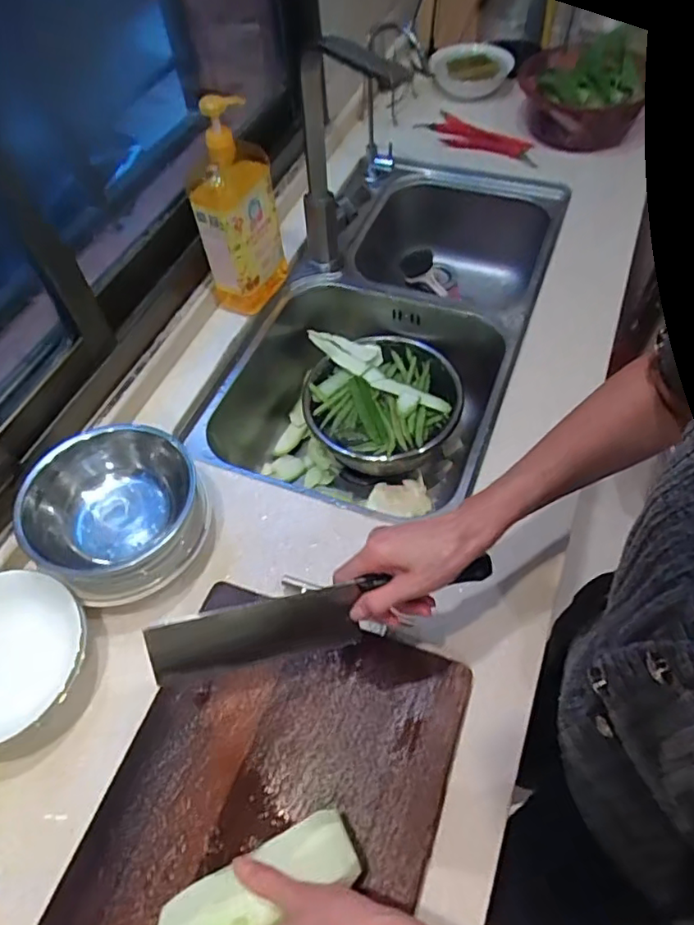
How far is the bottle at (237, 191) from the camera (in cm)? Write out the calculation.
Opposite edges: (212, 94), (252, 315)
Actual span ≈ 31.9 cm
Apparent span = √((252 − 212)² + (315 − 94)²) = 225 px
Focal length ≈ 590 px
Distance = focal length × actual span / apparent span = 590 × 31.9 / 225 = 83.6 cm
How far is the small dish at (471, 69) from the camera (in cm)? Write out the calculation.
Opposite edges: (428, 65), (514, 65)
Actual span ≈ 18.7 cm
Apparent span = 514 − 428 = 86 px
Distance = focal length × actual span / apparent span = 590 × 18.7 / 86 = 128.3 cm
